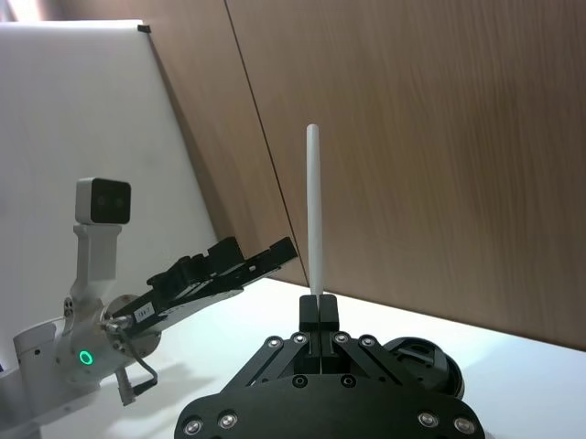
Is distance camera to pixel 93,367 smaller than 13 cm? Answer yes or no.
No.
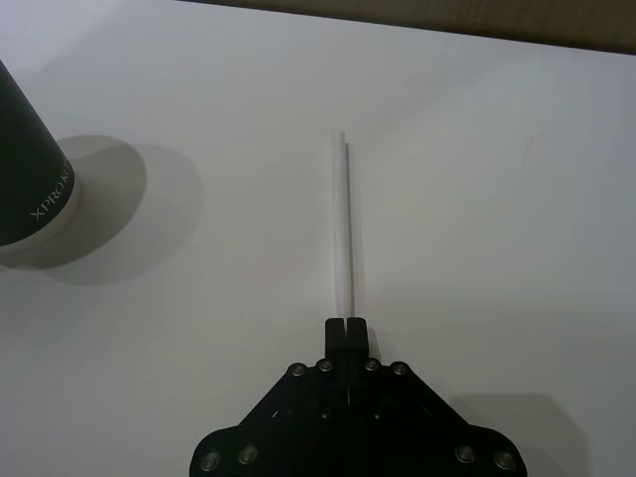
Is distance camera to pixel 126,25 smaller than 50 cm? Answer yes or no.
Yes.
